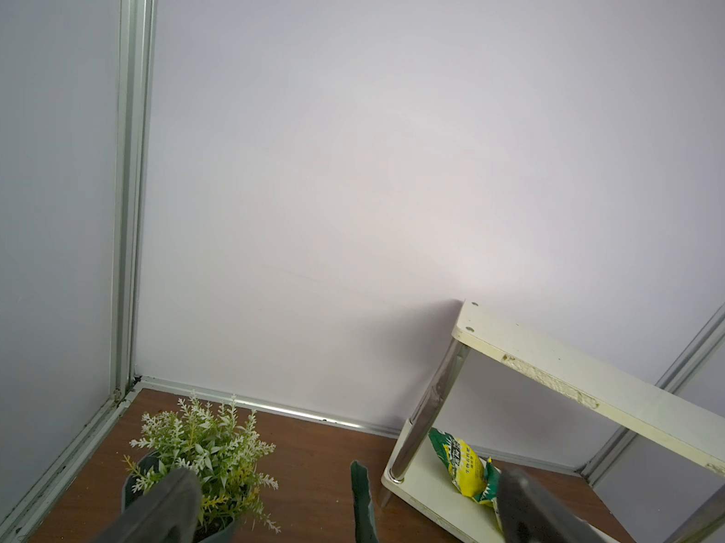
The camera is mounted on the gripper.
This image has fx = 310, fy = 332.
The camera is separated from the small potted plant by 13.7 inches.
